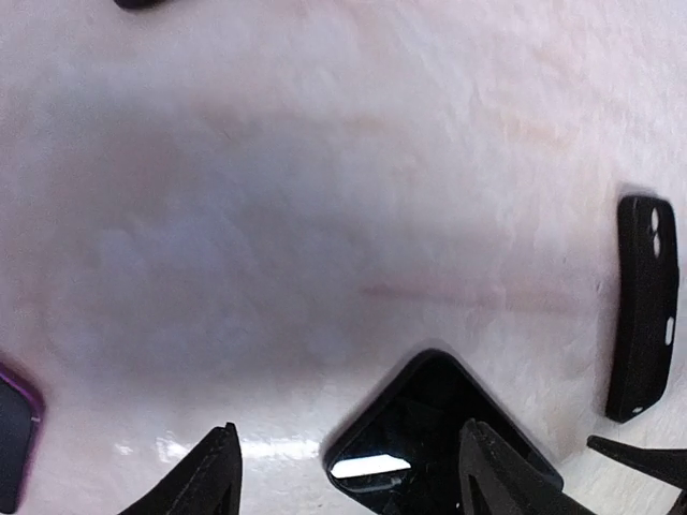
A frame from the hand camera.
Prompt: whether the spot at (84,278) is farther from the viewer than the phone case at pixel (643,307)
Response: No.

